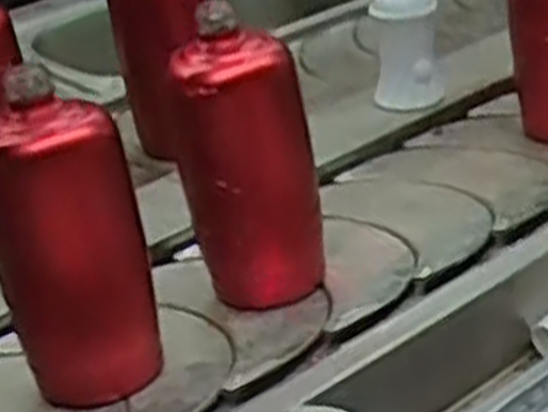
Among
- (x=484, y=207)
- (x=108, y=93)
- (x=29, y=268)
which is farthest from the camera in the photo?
(x=108, y=93)

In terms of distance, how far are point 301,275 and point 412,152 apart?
24.3 centimetres

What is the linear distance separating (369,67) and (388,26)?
248 mm

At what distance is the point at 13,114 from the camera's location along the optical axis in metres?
0.608

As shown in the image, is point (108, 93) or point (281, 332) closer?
point (281, 332)

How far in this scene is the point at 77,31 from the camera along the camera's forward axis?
54.87 inches

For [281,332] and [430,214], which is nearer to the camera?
[281,332]

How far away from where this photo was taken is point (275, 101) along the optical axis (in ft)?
2.223

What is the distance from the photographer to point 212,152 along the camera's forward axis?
0.668 m

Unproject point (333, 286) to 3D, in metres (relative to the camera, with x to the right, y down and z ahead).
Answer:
(0.040, 0.054, 0.742)

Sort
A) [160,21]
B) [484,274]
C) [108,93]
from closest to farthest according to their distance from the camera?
[484,274] → [160,21] → [108,93]

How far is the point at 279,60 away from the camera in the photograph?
2.240 ft

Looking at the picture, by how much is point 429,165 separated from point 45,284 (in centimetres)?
36.9

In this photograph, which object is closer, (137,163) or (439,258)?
(439,258)

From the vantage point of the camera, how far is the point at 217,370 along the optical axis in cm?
64.2

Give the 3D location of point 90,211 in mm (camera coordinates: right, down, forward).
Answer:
(-102, 3, 623)

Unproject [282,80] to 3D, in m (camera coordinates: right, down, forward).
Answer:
(0.006, -0.077, 0.685)

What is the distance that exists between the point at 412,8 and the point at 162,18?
21.8 centimetres

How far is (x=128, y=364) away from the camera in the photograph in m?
0.652

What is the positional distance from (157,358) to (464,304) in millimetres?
188

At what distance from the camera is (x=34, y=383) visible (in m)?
0.662

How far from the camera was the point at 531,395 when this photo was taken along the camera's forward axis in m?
0.611

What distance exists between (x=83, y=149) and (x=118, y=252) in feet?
0.220
